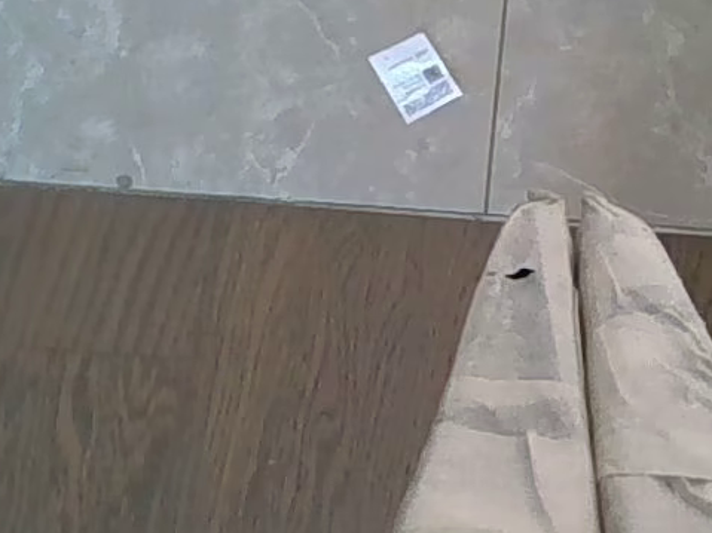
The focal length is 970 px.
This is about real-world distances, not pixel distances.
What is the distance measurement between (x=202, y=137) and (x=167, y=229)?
0.083 m

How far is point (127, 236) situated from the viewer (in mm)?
767

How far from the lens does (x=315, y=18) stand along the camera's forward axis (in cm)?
82.4

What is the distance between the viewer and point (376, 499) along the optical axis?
0.667 metres

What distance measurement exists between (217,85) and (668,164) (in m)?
0.369

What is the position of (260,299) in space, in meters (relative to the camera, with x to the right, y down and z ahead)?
(-0.069, 0.025, 0.733)

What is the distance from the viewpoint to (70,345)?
0.739 m

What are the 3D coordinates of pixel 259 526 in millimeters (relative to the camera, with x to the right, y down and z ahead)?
(-65, 179, 671)

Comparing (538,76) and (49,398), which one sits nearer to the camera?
(49,398)

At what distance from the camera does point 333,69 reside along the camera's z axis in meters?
0.804

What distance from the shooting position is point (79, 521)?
0.690 m

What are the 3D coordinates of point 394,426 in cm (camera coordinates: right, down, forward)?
(2.8, 11.4, 68.5)

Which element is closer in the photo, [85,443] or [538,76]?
[85,443]

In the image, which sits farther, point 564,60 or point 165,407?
point 564,60

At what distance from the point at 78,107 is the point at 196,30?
116mm

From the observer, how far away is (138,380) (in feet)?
2.368

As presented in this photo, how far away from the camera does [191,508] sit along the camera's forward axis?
2.238 feet

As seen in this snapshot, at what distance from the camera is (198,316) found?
2.408ft

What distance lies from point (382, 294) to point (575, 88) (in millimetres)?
232

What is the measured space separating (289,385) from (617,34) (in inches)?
15.37

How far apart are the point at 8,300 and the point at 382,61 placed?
1.129 ft
